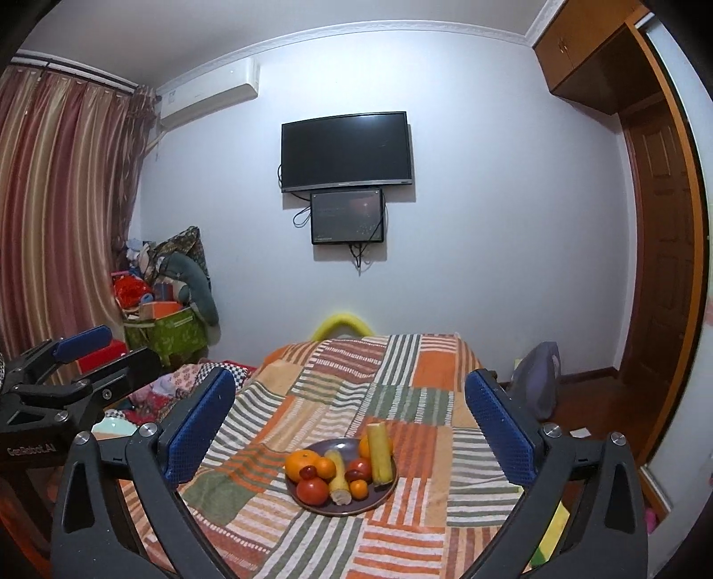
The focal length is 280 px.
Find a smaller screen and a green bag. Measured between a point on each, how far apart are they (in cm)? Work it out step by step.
Smaller screen: pixel (348, 216), depth ~ 140.8 cm
Green bag: pixel (172, 332), depth ~ 140.6 cm
Gap across the image ~ 123.6 cm
Depth gap = 140.8 - 140.6 = 0.2 cm
Distance = sqrt(gap across the image**2 + depth gap**2) = sqrt(123.6**2 + 0.2**2) = 123.6 cm
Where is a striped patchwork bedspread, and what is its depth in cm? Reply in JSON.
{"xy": [401, 370], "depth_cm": 74.9}
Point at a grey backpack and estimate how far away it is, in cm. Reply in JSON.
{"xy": [537, 379], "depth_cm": 120.3}
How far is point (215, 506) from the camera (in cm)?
30.6
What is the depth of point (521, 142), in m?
1.218
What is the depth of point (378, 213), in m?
1.380
